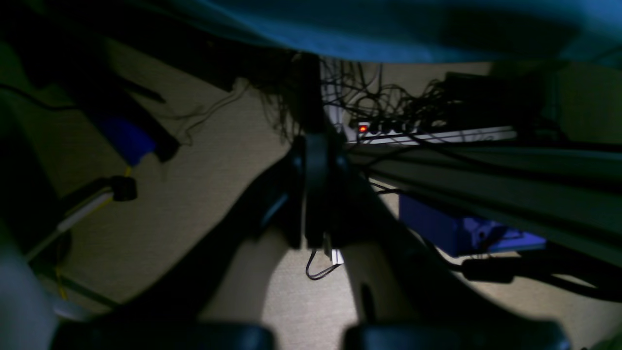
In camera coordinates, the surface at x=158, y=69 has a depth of 30.7 inches.
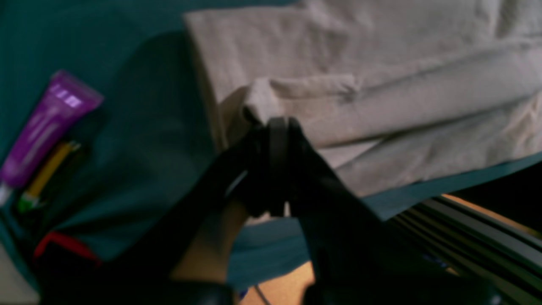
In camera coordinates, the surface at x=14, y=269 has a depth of 5.7 inches.
